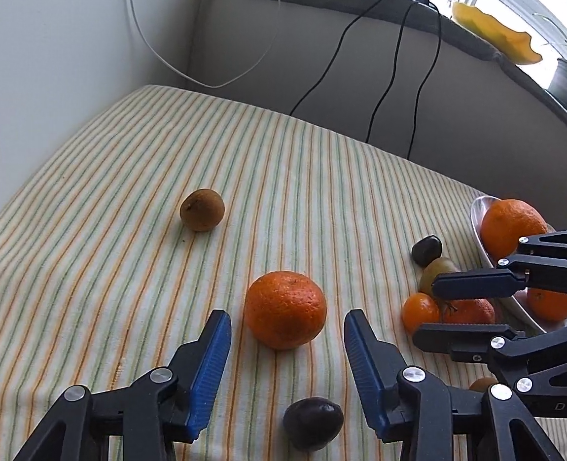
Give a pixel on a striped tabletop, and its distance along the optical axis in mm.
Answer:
(97, 232), 160 mm

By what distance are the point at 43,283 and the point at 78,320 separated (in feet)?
0.111

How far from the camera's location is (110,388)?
10.6 centimetres

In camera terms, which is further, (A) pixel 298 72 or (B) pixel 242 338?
(A) pixel 298 72

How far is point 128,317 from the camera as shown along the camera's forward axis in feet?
0.435

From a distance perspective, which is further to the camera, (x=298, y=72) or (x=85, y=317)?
(x=298, y=72)

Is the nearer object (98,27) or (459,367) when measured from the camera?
(459,367)

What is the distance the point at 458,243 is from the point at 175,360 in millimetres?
263

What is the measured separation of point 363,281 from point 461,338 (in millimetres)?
77

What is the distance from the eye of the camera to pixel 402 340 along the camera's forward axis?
16.7 centimetres

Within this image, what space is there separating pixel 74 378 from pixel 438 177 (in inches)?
15.23

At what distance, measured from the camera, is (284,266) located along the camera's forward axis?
0.599 feet

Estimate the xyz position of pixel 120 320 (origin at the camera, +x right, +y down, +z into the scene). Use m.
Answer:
(-0.081, 0.044, 0.130)

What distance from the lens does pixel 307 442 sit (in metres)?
0.103

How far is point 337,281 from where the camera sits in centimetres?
18.8

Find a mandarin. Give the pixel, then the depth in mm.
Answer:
(285, 309), 130 mm

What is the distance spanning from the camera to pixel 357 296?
0.183 metres

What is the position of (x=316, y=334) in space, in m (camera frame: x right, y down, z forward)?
(0.016, 0.049, 0.138)

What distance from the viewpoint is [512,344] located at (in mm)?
101
